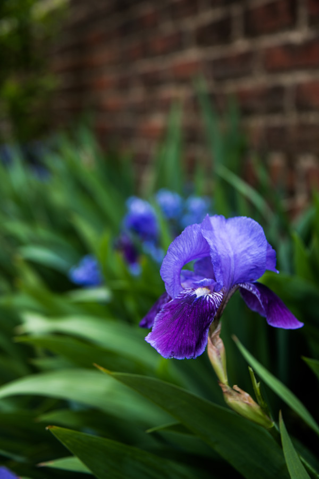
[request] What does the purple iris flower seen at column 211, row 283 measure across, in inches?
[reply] Approximately 4.4 inches.
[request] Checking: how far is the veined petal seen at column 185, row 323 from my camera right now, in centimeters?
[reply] Approximately 45.6 centimeters.
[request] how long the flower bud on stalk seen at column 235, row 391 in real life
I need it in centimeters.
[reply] Approximately 7.8 centimeters.
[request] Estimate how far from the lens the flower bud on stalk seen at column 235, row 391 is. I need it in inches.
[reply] Approximately 18.7 inches.
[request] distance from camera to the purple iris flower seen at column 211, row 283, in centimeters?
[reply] Approximately 47.9 centimeters.
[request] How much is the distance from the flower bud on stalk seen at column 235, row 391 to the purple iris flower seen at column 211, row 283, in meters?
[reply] Approximately 0.076 meters.
